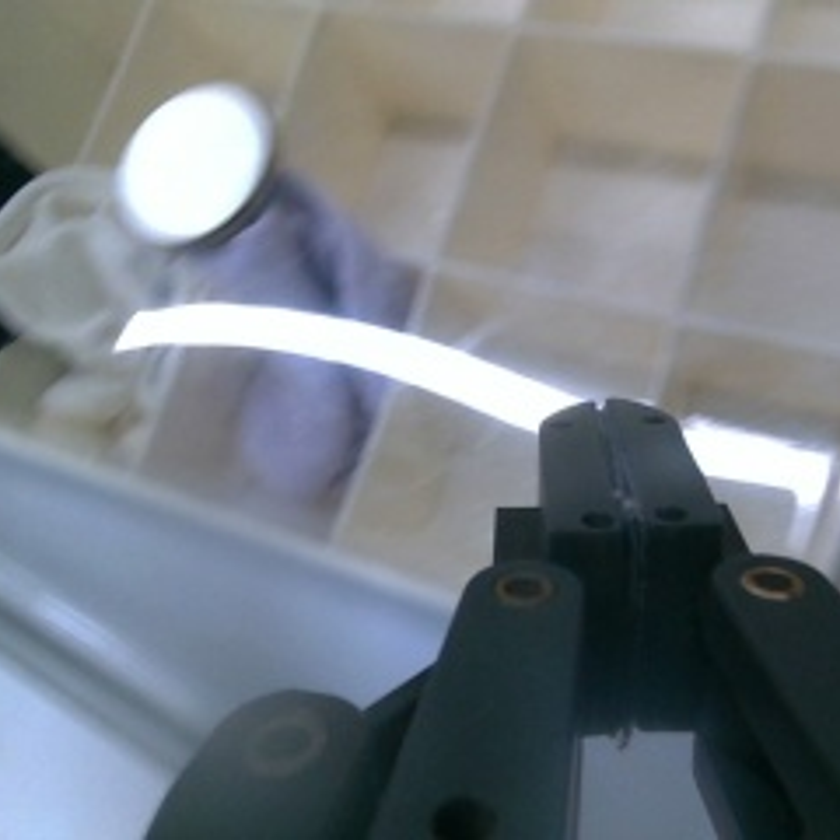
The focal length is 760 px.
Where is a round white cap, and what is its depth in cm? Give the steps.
Pixel: (197, 155)
Opposite edges: (132, 226), (258, 100)
Size in the image = √((258 − 132)² + (226 − 100)²) = 178 px
Actual size ≈ 3.7 cm
Distance = focal length × actual size / size in the image = 760 × 3.7 / 178 = 15.8 cm
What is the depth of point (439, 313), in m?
0.182
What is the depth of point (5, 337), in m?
0.200
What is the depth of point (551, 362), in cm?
21.1
